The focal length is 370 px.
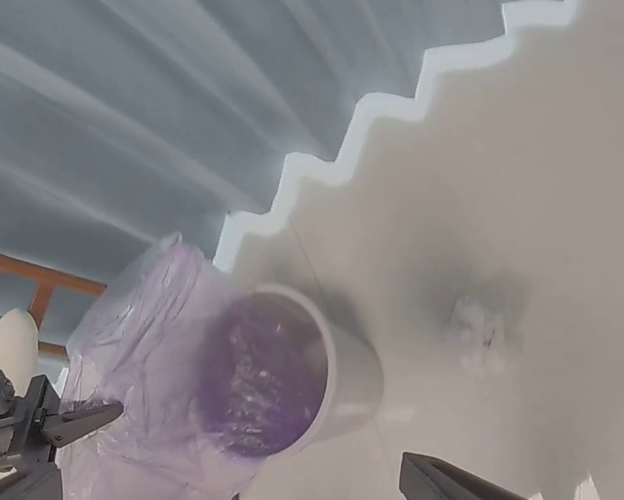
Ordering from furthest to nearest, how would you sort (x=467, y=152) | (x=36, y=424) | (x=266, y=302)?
(x=467, y=152) > (x=266, y=302) > (x=36, y=424)

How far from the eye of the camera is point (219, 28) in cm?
54.2

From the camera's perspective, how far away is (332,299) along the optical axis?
709mm

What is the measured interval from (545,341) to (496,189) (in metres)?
0.265

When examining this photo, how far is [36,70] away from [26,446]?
54.0 centimetres

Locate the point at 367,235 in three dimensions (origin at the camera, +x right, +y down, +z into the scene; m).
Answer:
(0.107, -0.029, 0.727)

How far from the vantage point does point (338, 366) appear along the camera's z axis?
424mm

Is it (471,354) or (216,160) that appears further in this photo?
(216,160)

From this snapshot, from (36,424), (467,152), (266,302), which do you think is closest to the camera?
(36,424)

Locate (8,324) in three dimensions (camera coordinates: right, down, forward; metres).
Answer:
(-0.522, 0.121, 0.495)

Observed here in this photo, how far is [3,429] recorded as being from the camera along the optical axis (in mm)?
233

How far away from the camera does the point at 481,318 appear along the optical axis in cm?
55.0

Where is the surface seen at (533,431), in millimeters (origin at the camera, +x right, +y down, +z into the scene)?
(322, 240, 457)

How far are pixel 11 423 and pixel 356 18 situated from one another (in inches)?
30.79

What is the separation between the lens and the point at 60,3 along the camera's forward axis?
427 millimetres

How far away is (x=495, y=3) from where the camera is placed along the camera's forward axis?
0.691 m

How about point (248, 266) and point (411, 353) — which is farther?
point (248, 266)

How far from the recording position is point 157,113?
0.635 meters

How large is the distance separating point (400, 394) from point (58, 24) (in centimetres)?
79.8

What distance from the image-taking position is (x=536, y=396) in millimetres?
475

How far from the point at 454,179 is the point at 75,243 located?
81.1 centimetres

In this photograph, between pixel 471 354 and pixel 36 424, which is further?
pixel 471 354

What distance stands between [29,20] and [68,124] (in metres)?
0.208
